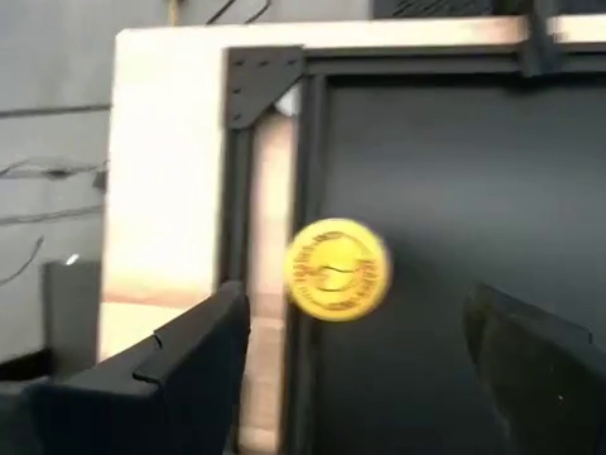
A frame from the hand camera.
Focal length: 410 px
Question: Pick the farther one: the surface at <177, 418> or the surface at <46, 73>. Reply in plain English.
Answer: Of the surface at <177, 418> and the surface at <46, 73>, the camera is farther from the surface at <46, 73>.

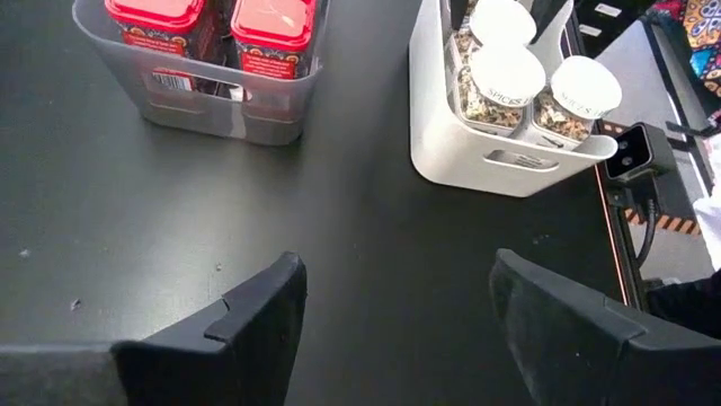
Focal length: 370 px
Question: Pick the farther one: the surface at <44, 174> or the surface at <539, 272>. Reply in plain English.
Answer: Of the surface at <44, 174> and the surface at <539, 272>, the camera is farther from the surface at <44, 174>.

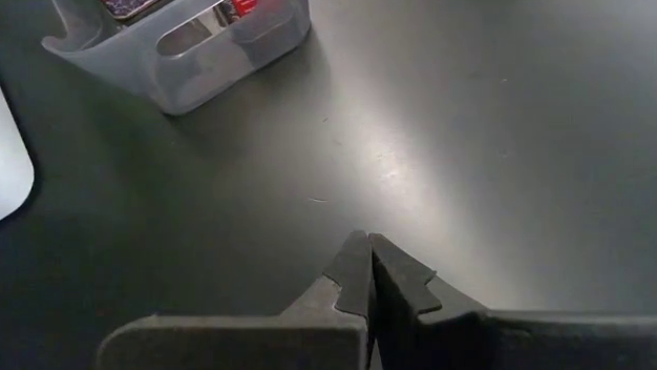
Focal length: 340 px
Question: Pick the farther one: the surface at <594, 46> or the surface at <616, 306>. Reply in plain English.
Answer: Of the surface at <594, 46> and the surface at <616, 306>, the camera is farther from the surface at <594, 46>.

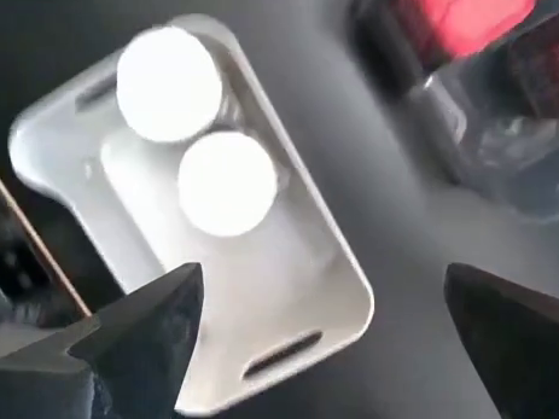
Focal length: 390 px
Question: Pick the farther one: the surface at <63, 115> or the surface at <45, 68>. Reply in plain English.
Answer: Of the surface at <63, 115> and the surface at <45, 68>, the camera is farther from the surface at <45, 68>.

